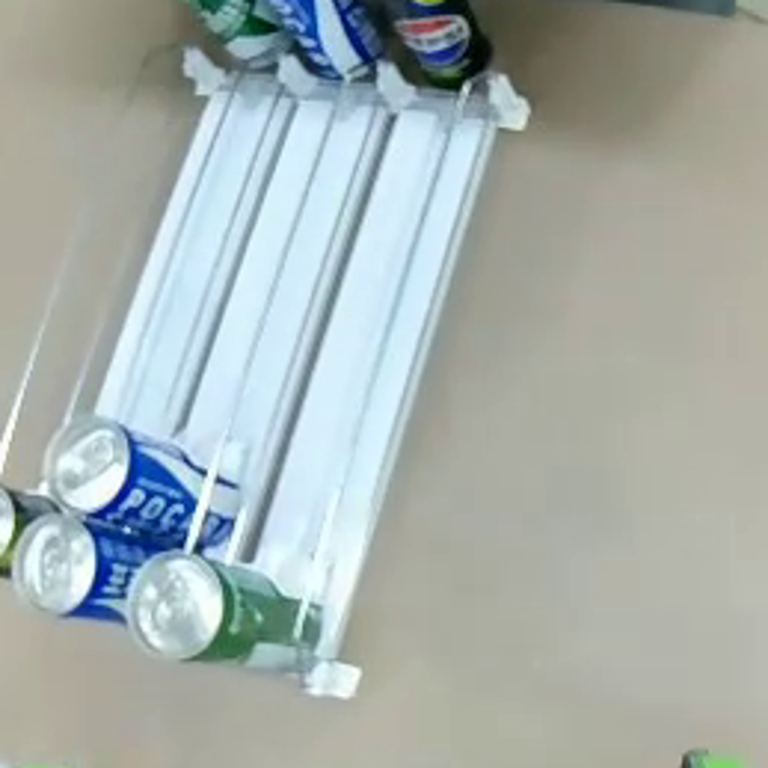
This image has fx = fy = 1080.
Judging by the image, how wide do you think the Pepsi can at <111, 475> is? Report lengths in m. Answer in JSON. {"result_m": 0.049}
Find the true width of the green can at <197, 609>. Report lengths in m. Answer in JSON. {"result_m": 0.048}
Estimate, in the real 3D scene, the distance from the green can at <197, 609> to the Pepsi can at <111, 475>. Report lengths in m. Answer in JSON. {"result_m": 0.084}
